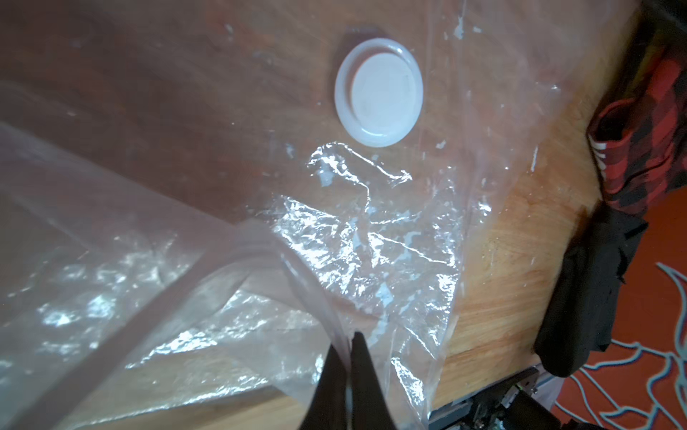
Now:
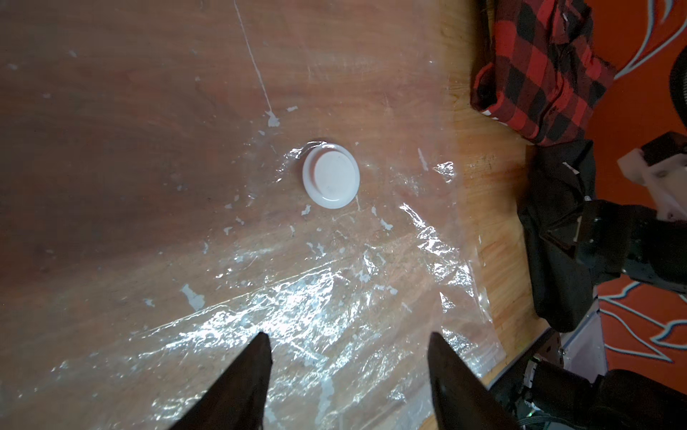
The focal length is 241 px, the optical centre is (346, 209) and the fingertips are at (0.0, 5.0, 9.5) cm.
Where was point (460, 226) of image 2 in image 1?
[524, 241]
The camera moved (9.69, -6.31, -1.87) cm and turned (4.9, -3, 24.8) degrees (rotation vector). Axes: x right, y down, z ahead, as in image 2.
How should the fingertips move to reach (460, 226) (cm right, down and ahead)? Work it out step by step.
In image 1: (524, 241)
Lens distortion: small
With the camera's turn undone = (524, 241) rotated by (-4.9, 3, -24.8) degrees = (546, 179)
Shift in x = 546 - 460 = 86 px
Pixels from centre = 546 - 346 = 200 px
Depth = (focal length · move right - pixels from centre · move ahead) / shift = (241 · 9.69 - 200 · (-1.87)) / 86 = (2335.29 - (-374)) / 86 = 2709.29 / 86 = 31.5 cm
Right of the camera ≈ 15.0 cm
Down from the camera ≈ 2.1 cm
From the fingertips = (right, down, depth) - fingertips = (15.0, 2.1, 31.5) - (0.0, 5.0, 9.5) = (15.0, -2.9, 22.0) cm
If I closed now, would that point be between the fingertips? no
